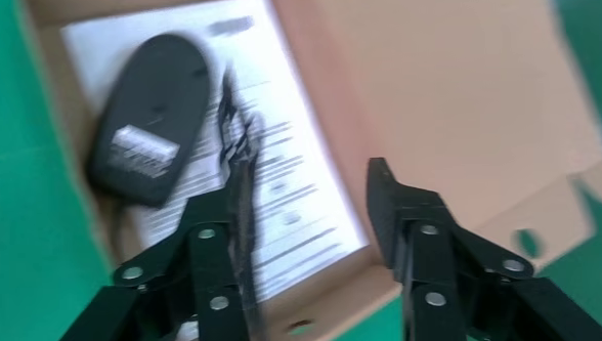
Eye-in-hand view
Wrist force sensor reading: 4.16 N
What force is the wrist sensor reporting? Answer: 4.16 N
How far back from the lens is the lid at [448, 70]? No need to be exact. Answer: About 31 centimetres
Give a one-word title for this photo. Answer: Unboxing
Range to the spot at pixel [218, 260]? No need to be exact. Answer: About 11 centimetres
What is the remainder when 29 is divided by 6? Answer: The remainder is 5, since 6 times 4 is 24 and 29 minus 24 is 5.
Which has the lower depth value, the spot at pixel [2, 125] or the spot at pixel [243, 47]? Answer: The spot at pixel [2, 125]
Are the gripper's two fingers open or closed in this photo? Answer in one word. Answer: Open
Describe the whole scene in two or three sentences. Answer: An open brown cardboard box sits on a green surface, with a printed white sheet of paper inside it. A dark rounded object with a pale label and a bundle of black cord lie on the paper. Two black gripper fingers reach in from the bottom of the view.
